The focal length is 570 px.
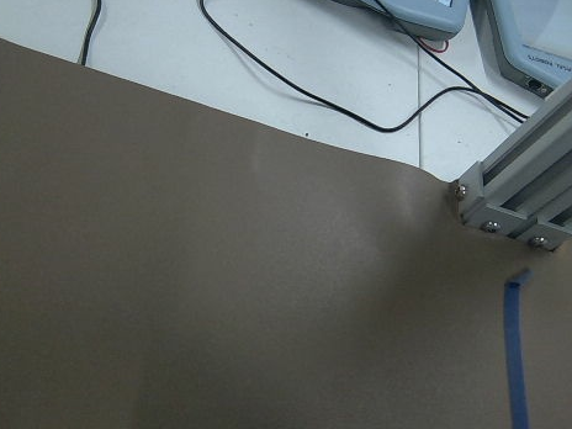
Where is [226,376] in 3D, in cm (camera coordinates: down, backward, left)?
(7.0, -25.0, 2.6)

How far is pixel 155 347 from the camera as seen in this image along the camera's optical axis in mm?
246

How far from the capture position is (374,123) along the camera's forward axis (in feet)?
1.689

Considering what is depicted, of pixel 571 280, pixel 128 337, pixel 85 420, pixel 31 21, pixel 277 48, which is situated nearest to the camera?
pixel 85 420

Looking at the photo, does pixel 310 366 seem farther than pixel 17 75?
No

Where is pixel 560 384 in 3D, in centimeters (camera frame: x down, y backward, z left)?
(8.9, -30.6, -14.4)

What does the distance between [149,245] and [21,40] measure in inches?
10.49

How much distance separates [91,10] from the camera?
0.477 meters

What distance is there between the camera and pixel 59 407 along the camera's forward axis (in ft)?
0.730

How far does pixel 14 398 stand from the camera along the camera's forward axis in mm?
219

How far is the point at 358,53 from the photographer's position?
561 millimetres

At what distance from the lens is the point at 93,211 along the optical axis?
0.878 feet

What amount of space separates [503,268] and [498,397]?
77 mm

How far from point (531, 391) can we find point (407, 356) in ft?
0.232

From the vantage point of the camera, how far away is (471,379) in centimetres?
29.0

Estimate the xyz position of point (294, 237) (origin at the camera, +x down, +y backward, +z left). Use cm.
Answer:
(1.2, -29.7, -0.4)

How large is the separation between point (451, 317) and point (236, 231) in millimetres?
122

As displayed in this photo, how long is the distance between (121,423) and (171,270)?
0.070 metres

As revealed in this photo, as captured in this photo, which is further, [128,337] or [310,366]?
[310,366]

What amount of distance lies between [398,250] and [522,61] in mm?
385

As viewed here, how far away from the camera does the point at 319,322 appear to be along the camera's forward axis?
0.278 meters

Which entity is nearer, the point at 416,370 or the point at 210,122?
the point at 416,370

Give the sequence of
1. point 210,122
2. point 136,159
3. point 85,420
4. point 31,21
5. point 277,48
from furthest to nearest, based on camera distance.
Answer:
point 277,48 → point 31,21 → point 210,122 → point 136,159 → point 85,420
